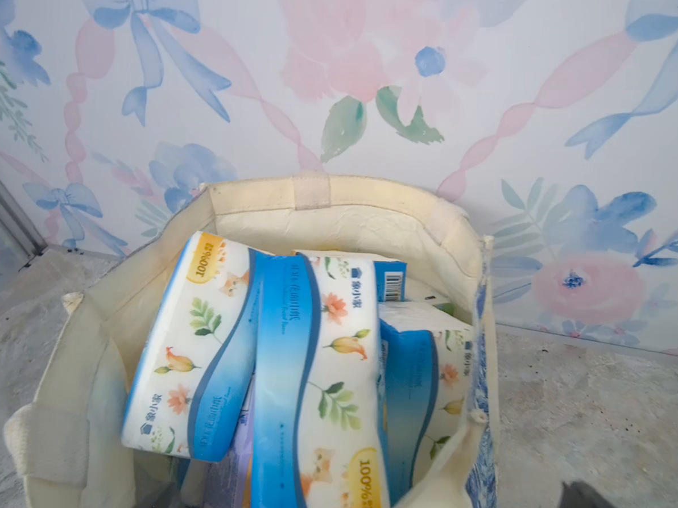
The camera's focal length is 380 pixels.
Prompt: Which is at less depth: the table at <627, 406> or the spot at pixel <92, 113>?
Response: the table at <627, 406>

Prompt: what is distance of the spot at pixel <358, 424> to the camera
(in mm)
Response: 192 mm

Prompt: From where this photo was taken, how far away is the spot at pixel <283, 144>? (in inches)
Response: 20.4 in

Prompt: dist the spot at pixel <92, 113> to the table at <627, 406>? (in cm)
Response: 81.3 cm

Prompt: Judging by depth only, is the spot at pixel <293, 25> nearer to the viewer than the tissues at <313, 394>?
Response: no

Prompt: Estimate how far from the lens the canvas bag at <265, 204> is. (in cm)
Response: 38.0 cm

